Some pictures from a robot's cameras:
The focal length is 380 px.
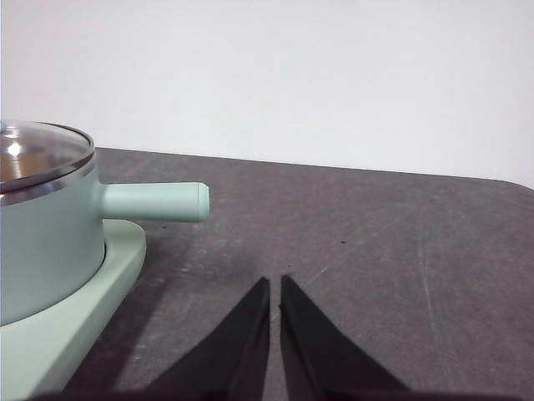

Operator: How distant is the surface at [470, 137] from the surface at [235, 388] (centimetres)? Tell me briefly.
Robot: Looks like 74.4cm.
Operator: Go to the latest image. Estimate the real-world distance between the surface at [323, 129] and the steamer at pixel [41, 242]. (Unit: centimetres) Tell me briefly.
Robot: Somewhere around 55.1cm.
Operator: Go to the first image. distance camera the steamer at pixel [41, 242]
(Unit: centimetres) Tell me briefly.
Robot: About 23.7cm.
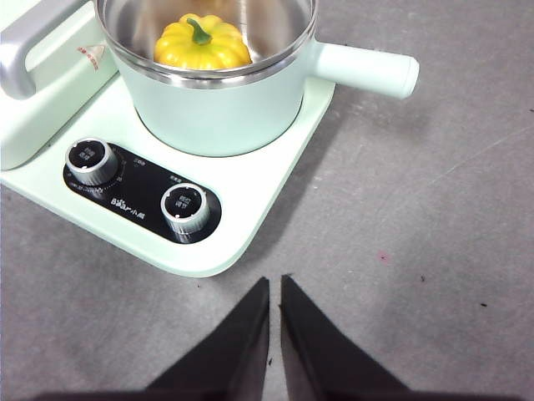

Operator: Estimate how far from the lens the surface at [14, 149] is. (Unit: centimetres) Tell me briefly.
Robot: About 28.7cm.
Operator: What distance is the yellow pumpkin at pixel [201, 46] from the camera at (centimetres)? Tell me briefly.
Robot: I'd estimate 30.3cm.
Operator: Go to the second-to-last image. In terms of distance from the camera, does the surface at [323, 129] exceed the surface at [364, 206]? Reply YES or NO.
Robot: YES
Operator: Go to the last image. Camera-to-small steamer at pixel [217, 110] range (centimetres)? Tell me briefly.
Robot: The camera is 26.4cm from the small steamer at pixel [217, 110].
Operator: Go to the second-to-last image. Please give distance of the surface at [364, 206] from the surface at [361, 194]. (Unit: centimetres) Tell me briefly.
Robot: 5.0cm or so.
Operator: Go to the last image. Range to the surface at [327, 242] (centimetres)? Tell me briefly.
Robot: Estimated at 34.3cm.
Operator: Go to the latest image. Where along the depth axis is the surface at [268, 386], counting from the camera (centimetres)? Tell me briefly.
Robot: The surface at [268, 386] sits about 28.5cm away.
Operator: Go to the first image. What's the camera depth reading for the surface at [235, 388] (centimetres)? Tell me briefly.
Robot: That's 7.0cm.
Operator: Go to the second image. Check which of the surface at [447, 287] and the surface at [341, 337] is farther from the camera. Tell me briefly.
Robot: The surface at [447, 287], I'd say.
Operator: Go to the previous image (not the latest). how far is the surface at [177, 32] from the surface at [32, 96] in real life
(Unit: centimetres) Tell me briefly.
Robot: About 30.8cm apart.
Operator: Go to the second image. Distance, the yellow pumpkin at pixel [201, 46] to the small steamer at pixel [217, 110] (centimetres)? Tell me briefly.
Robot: My estimate is 7.4cm.
